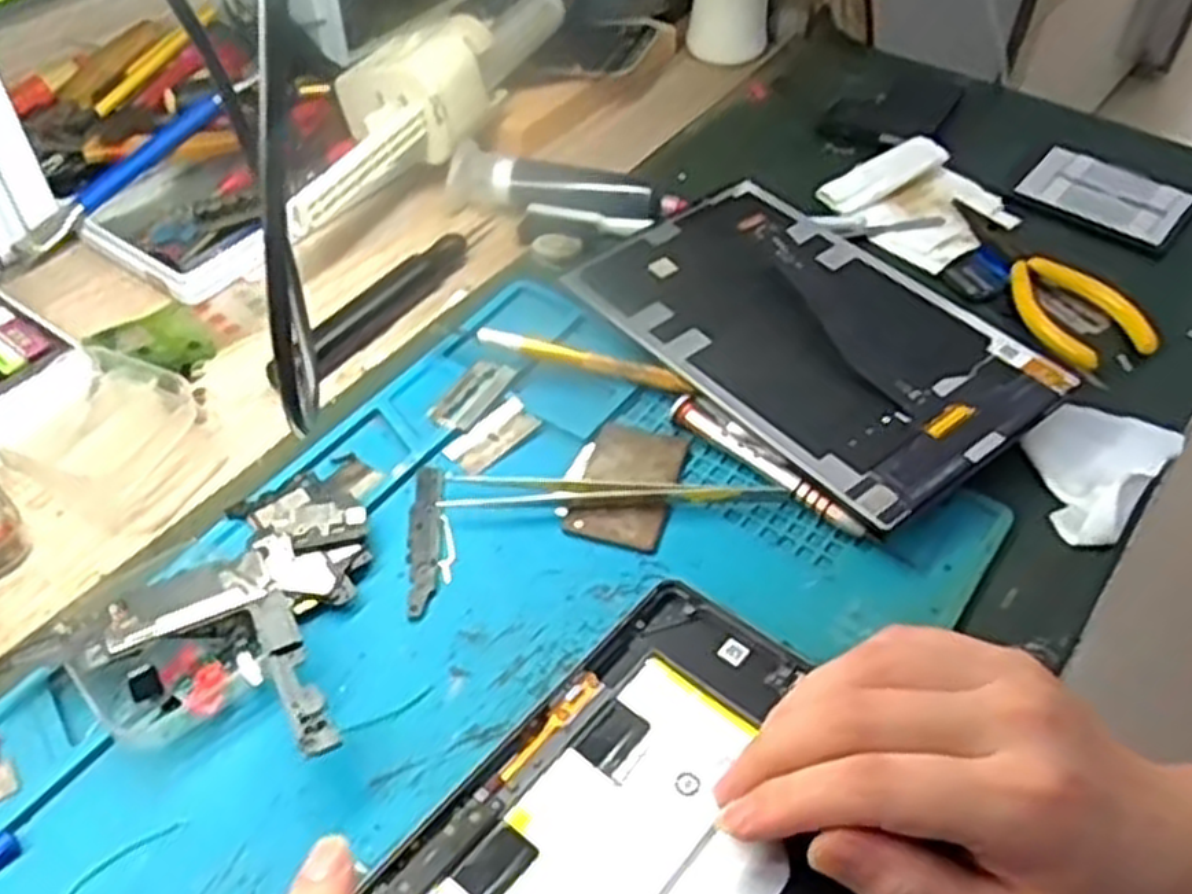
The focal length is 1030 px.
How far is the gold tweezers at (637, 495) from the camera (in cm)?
40.9
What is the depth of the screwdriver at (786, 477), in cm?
41.0
